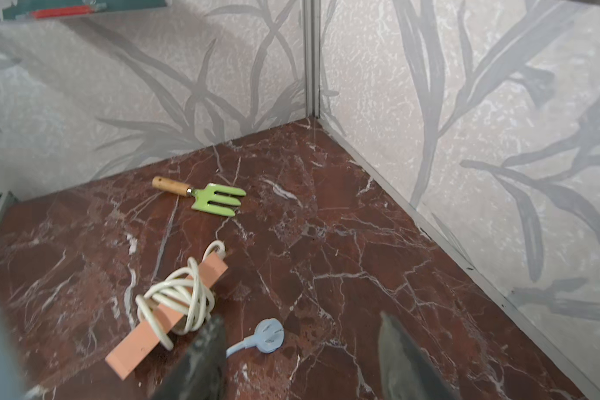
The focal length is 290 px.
(1) Is the target, the plug located at (269,335), left or right of where the fingers are?
Solution: left
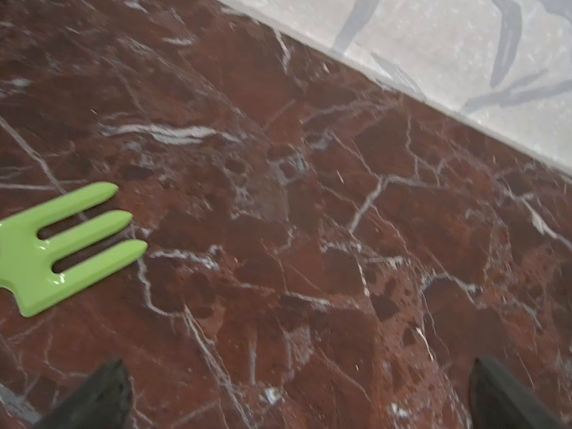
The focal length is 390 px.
(2) Is the target, the green garden fork located at (44,257), left or right of where the fingers are?
Solution: left
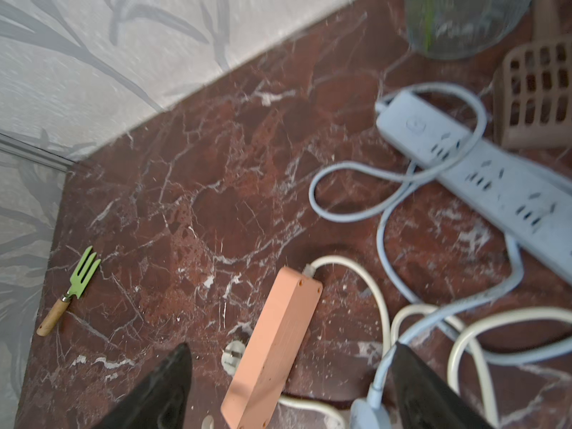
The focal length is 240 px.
(3) Is the target, the salmon power strip located at (274,345), left or right of where the fingers are?
Solution: left
